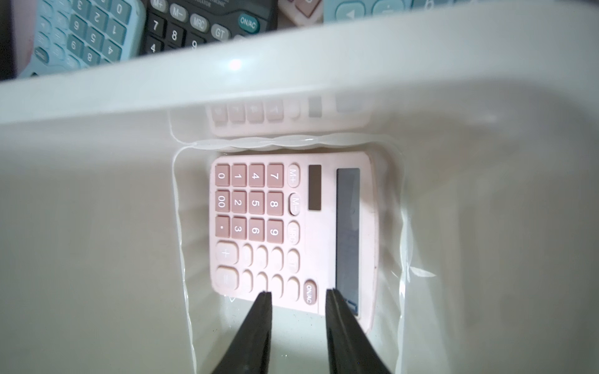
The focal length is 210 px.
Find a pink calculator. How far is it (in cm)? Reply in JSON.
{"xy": [294, 212], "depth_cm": 16.8}
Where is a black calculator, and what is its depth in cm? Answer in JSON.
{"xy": [190, 24], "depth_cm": 17.7}
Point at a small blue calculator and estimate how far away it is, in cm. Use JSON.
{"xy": [88, 33], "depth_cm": 19.1}
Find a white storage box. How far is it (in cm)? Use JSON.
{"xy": [100, 196], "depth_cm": 12.7}
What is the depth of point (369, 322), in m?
0.152
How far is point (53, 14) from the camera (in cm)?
20.0
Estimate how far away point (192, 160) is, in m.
0.185
